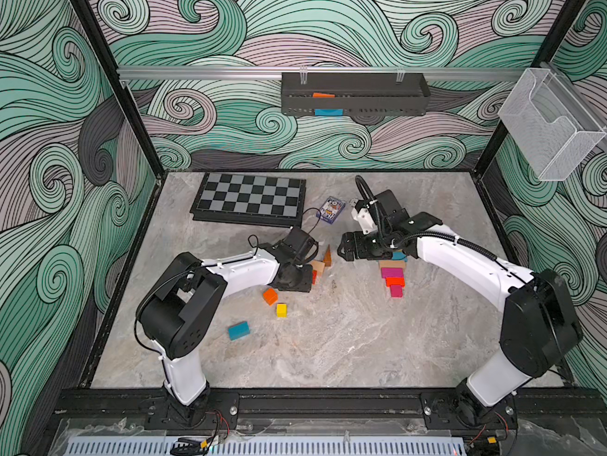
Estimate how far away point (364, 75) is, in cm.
98.0
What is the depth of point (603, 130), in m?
0.730
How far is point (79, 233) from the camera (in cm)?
84.2
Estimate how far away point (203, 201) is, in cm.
110.1
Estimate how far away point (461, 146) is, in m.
1.214
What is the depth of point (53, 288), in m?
0.753
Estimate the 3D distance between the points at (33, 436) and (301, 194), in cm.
86.1
